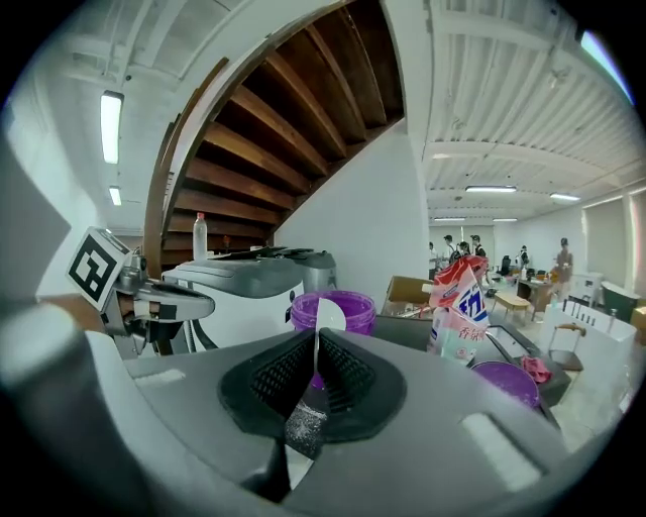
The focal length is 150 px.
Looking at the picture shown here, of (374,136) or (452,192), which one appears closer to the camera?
(374,136)

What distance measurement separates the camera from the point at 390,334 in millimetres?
421

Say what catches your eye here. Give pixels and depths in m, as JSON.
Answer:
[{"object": "tub", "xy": [352, 302], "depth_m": 0.347}, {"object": "spoon", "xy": [328, 318], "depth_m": 0.127}]

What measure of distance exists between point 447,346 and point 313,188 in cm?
169.3

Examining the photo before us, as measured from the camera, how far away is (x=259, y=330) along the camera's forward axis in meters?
0.463

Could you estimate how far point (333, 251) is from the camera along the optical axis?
1.630 meters

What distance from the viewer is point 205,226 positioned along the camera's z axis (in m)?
0.620

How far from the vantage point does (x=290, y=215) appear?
1779mm

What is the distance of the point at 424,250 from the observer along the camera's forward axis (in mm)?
1314

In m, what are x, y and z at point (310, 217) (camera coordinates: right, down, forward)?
(-0.120, -0.410, 1.686)

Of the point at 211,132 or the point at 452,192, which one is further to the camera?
the point at 452,192

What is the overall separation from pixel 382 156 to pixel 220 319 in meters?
1.784

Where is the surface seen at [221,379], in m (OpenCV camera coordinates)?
(-0.036, 0.046, 0.040)

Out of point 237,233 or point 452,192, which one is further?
point 452,192

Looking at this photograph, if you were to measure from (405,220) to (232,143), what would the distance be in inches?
60.94

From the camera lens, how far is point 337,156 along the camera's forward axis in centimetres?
139.4

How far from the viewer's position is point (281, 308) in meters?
0.545

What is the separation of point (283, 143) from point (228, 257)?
943 millimetres
